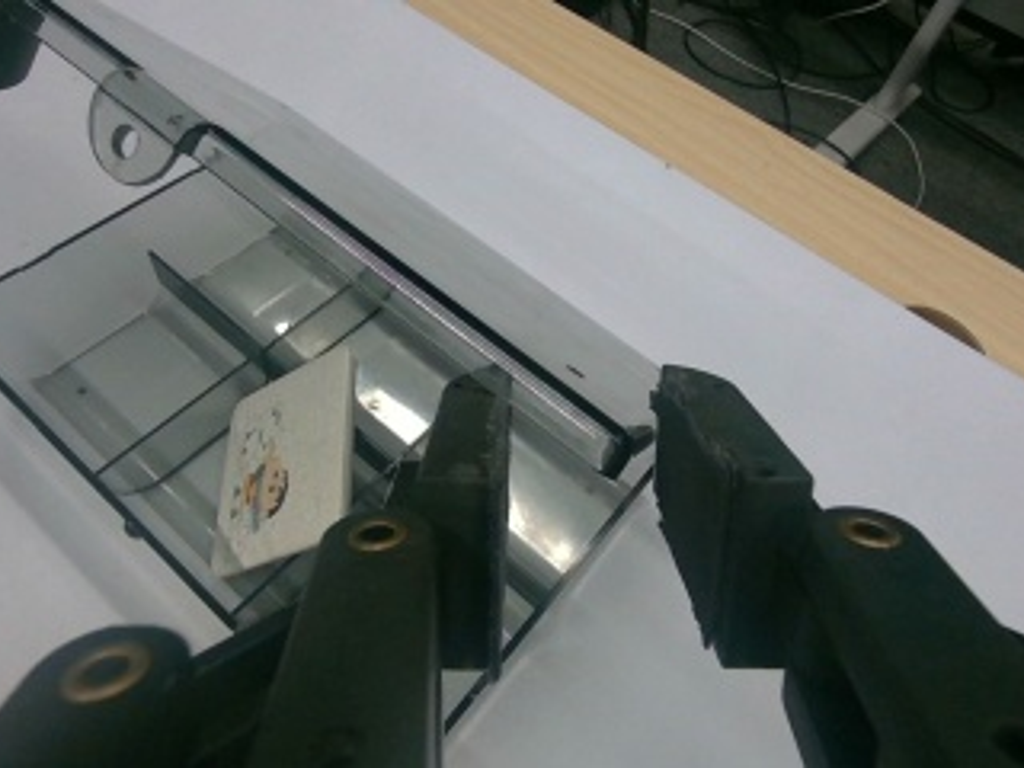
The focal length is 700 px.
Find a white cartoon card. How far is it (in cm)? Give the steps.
Location: (292, 433)
Edges: (276, 559), (302, 369)
Apparent size = √((302 - 276)² + (559 - 369)²) = 192 px
Real size ≈ 5.6 cm
Distance from the camera = focal length × real size / apparent size = 700 × 5.6 / 192 = 20.4 cm
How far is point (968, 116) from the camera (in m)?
1.533
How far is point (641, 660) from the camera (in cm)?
21.2
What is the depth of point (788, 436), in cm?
26.1
